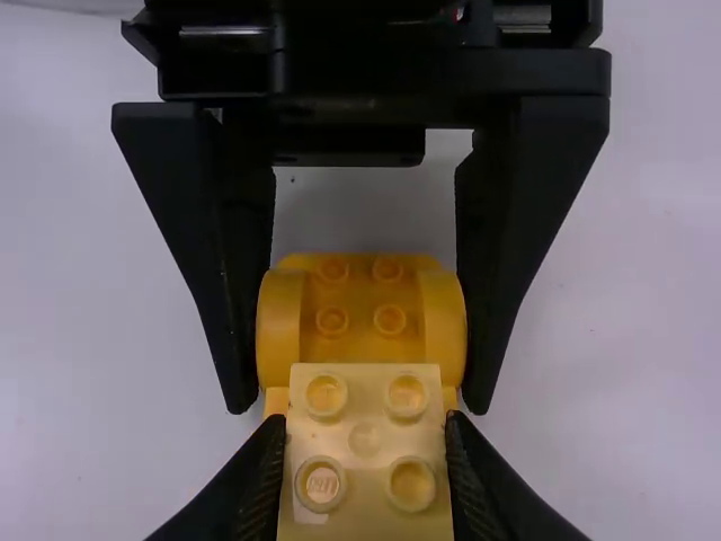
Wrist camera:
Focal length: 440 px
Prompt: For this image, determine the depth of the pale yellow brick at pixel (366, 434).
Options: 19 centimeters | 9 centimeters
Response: 9 centimeters

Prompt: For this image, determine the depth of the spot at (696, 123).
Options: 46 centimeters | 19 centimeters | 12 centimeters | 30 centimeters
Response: 19 centimeters

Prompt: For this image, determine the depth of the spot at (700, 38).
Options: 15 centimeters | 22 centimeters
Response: 22 centimeters

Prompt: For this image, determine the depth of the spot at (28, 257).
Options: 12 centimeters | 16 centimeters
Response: 16 centimeters

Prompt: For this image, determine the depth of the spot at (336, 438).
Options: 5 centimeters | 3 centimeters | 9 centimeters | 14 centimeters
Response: 9 centimeters

